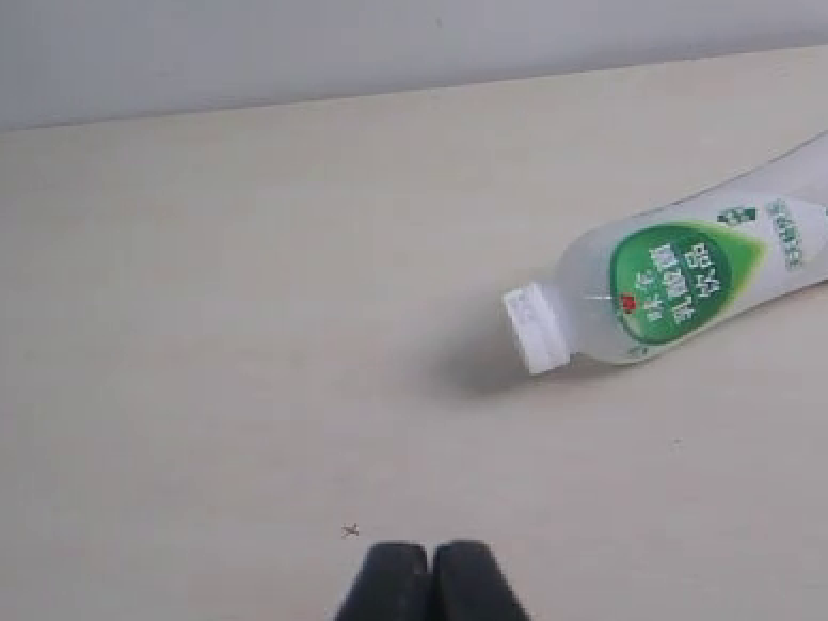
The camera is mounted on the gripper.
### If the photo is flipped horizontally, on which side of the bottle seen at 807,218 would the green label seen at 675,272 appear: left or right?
right

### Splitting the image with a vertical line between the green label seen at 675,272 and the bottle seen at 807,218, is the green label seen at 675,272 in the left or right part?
left

